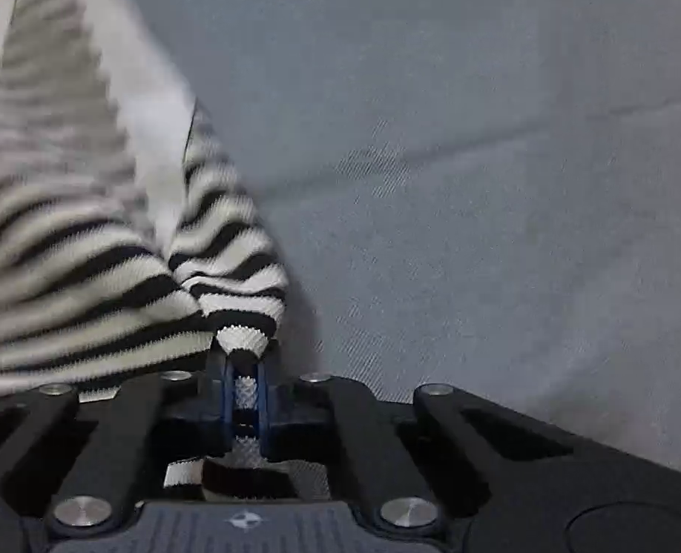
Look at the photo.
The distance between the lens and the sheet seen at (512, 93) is 23.2 cm.
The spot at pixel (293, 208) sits 21.2 cm from the camera.
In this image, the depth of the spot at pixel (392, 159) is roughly 22.0 cm.
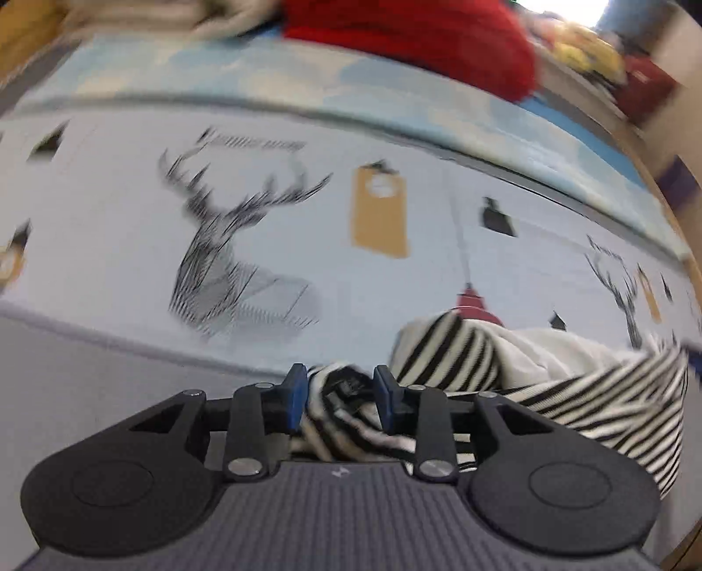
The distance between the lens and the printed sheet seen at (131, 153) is 31.7 cm.
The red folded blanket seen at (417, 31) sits 48.5 cm from the camera.
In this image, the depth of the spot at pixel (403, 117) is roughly 46.2 cm.
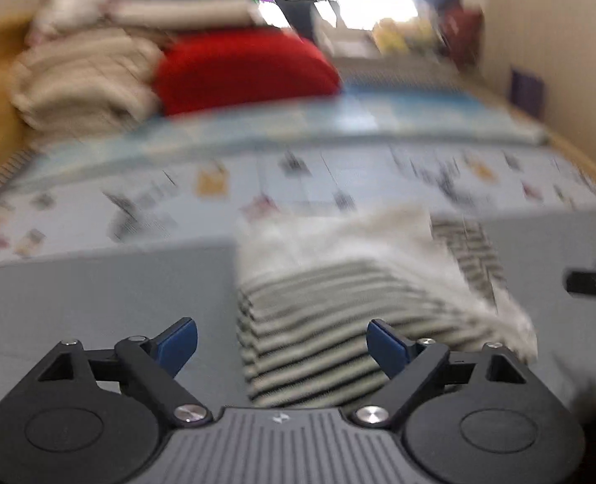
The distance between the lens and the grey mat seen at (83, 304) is 37.6 cm.
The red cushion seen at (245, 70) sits 86.7 cm from the camera.
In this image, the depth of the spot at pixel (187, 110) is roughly 94.5 cm.
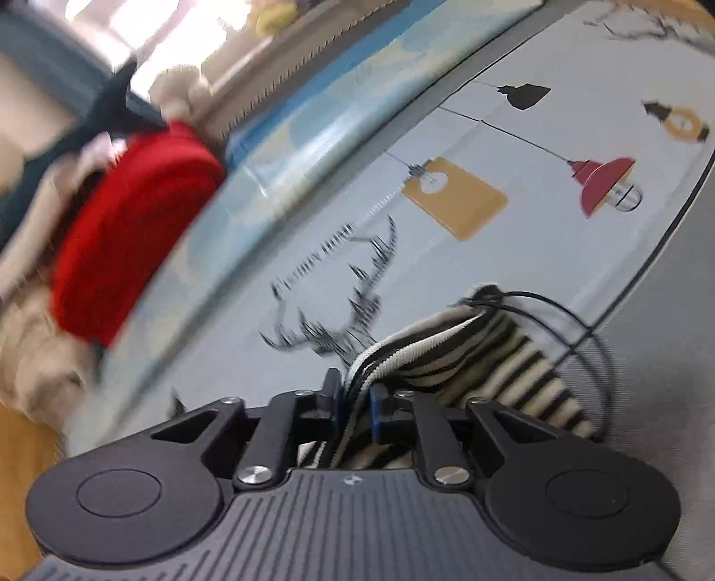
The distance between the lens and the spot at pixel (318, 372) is 30.1 cm.
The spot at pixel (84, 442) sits 69.3 cm from the camera.
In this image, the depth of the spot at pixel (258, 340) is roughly 37.6 cm.
